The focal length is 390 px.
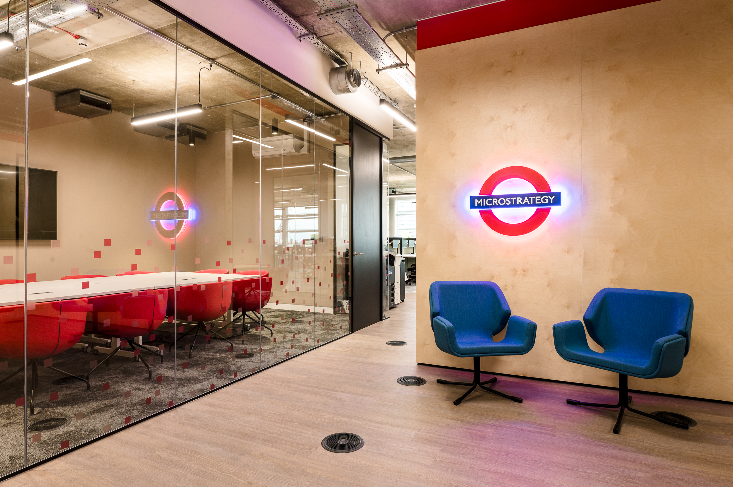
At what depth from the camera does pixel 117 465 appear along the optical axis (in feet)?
7.90

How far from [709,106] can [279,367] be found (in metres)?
4.83

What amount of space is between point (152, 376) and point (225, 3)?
3.41 m

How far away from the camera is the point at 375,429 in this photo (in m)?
2.88

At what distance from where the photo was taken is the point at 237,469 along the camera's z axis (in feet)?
7.82

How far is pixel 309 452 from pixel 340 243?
3.52 m

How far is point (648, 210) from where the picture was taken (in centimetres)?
359

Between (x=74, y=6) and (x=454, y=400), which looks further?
(x=454, y=400)

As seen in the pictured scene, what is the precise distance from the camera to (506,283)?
411 centimetres

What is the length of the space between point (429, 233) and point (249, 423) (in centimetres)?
265

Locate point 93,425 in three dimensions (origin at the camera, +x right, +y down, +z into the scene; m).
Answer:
(-1.90, 1.28, 2.72)

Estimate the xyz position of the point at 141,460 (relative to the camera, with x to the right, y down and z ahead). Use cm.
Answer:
(-143, 138, 247)

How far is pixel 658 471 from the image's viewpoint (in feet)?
7.73

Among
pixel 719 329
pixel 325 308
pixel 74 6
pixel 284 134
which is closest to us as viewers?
pixel 74 6

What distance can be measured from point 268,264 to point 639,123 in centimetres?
396

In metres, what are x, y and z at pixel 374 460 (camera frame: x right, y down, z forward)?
(0.05, 1.38, 2.48)

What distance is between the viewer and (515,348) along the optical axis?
3.35 meters

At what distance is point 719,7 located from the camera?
3396mm

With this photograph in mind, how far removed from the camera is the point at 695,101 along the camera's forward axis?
3.46 meters

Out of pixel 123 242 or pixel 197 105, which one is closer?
pixel 123 242

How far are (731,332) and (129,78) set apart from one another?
17.4ft

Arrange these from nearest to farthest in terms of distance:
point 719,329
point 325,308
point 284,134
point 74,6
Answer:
point 74,6 → point 719,329 → point 284,134 → point 325,308

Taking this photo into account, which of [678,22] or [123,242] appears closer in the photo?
[123,242]
